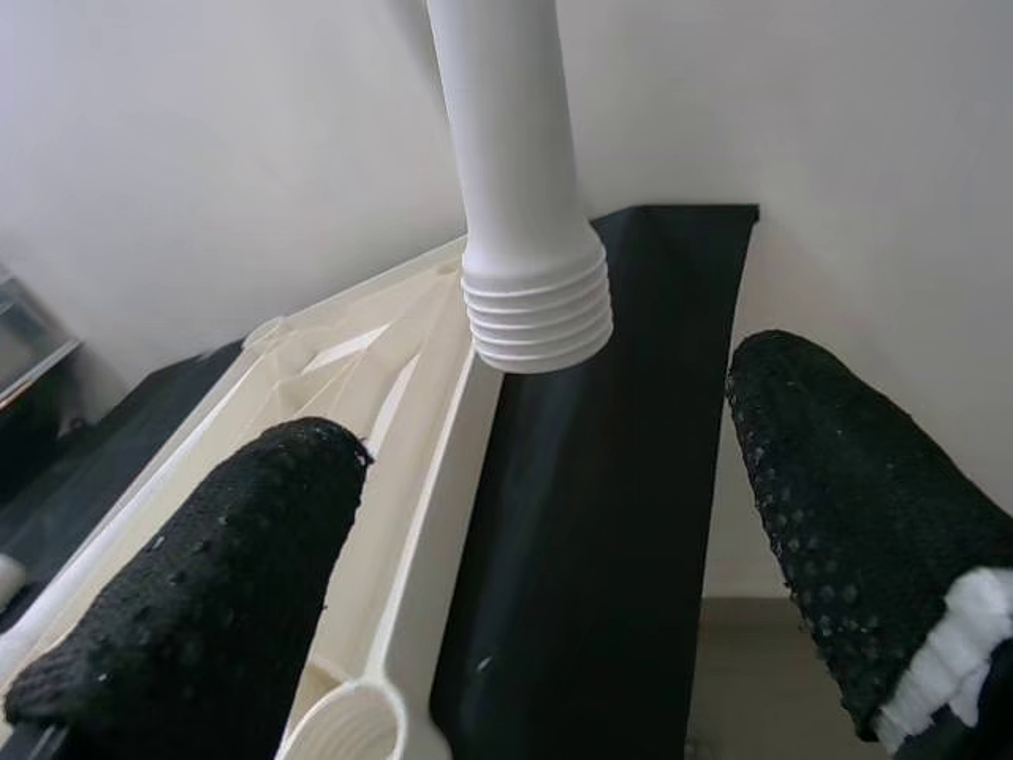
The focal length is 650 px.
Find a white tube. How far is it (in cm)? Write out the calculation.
Position in the image: (512, 167)
Opposite edges: (462, 189), (575, 175)
Apparent size = √((575 − 462)² + (189 − 175)²) = 114 px
Actual size ≈ 3.3 cm
Distance = focal length × actual size / apparent size = 650 × 3.3 / 114 = 18.8 cm
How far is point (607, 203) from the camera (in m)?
0.614
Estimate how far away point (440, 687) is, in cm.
26.9
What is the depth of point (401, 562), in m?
0.304
